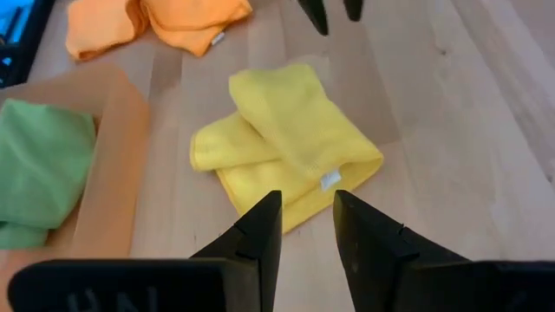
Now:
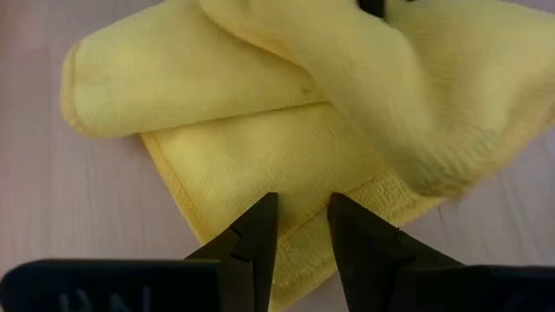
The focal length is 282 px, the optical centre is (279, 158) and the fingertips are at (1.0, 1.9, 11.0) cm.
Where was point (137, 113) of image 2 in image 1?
[219, 162]
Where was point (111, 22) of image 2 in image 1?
[208, 123]
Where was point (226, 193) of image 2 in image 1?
[251, 197]
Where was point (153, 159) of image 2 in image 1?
[221, 181]
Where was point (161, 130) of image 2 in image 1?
[226, 170]
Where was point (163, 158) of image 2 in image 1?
[225, 181]
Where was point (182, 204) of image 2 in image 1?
[234, 202]
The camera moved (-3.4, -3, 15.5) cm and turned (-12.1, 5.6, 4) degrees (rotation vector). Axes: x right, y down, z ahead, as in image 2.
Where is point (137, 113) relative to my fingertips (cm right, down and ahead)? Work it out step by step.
In image 1: (219, 162)
Lens distortion: small
Without the rotation = (219, 162) rotated by (12.1, -5.6, -4) degrees = (186, 106)
Disparity in x = 186 - 137 = 49 px
Pixels from centre = 186 - 279 = -93 px
Depth = (focal length × move right - pixels from centre × move ahead) / disparity = (282 × (-3.4) - (-93) × 15.5) / 49 = (-958.8 - (-1441.5)) / 49 = 482.7 / 49 = 9.9 cm
Right of the camera = (x - centre x) × depth / focal length = (137 - 279) × 9.9 / 282 = -5.0 cm
Down from the camera = (y - centre y) × depth / focal length = (113 - 158) × 9.9 / 282 = -1.6 cm
Offset = (right, down, depth) - fingertips = (-5.0, -1.6, 9.9) - (1.0, 1.9, 11.0) = (-6.0, -3.5, -1.1) cm
Between the fingers? no
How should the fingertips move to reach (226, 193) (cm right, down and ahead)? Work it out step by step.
In image 1: (251, 197)
Lens distortion: small
Without the rotation = (251, 197) rotated by (12.1, -5.6, -4) degrees = (224, 140)
Disparity in y = 140 - 193 = -53 px
Pixels from centre = 140 - 158 = -18 px
Depth = (focal length × move down - pixels from centre × move ahead) / disparity = (282 × (-3) - (-18) × 15.5) / (-53) = (-846 - (-279)) / (-53) = -567 / (-53) = 10.7 cm
Right of the camera = (x - centre x) × depth / focal length = (226 - 279) × 10.7 / 282 = -2.0 cm
Down from the camera = (y - centre y) × depth / focal length = (193 - 158) × 10.7 / 282 = 1.3 cm
Offset = (right, down, depth) - fingertips = (-2.0, 1.3, 10.7) - (1.0, 1.9, 11.0) = (-3.0, -0.6, -0.3) cm
Between the fingers? maybe
